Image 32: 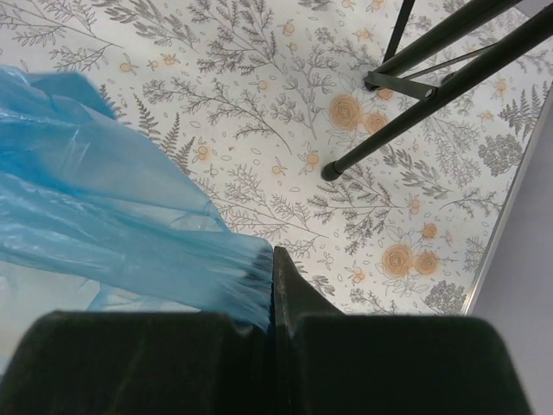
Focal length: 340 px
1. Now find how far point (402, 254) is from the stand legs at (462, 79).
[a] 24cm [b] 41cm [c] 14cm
[a] 24cm
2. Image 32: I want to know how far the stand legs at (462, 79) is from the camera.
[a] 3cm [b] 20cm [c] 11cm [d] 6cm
[b] 20cm
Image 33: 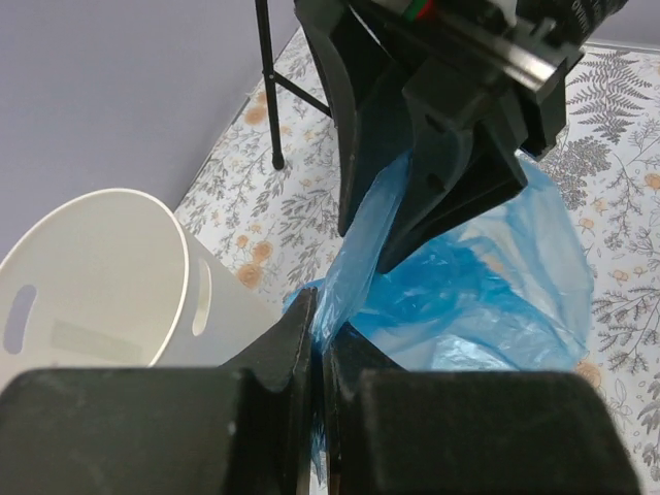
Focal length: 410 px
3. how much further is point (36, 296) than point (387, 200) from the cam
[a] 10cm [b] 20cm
[b] 20cm
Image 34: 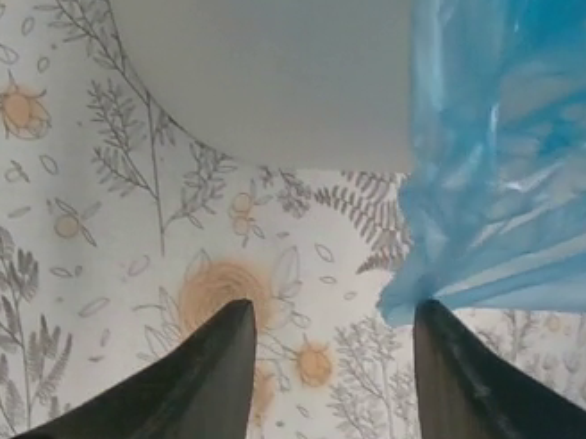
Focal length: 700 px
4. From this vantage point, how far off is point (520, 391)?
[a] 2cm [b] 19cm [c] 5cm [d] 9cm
[d] 9cm
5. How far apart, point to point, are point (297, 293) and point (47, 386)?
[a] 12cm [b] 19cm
[a] 12cm
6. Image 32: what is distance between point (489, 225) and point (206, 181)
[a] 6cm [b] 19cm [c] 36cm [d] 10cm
[c] 36cm
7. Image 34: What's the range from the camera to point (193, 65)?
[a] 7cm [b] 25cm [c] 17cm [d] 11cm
[b] 25cm
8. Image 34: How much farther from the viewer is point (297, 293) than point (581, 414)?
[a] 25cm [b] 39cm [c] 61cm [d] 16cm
[a] 25cm
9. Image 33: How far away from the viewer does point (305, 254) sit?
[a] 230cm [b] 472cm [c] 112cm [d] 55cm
[d] 55cm
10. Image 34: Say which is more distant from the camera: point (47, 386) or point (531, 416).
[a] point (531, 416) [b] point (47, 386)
[b] point (47, 386)
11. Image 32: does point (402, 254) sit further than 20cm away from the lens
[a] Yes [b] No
[a] Yes
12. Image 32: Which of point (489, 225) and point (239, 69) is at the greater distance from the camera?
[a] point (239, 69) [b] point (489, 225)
[b] point (489, 225)
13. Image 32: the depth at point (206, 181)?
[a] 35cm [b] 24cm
[a] 35cm
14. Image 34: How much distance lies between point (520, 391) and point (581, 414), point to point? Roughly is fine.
1cm
